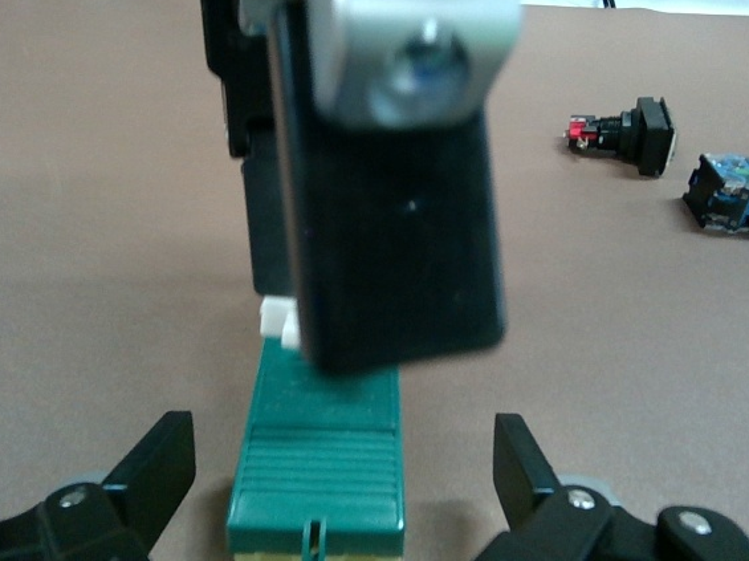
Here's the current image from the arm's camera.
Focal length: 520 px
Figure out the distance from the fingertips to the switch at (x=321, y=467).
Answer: 34 mm
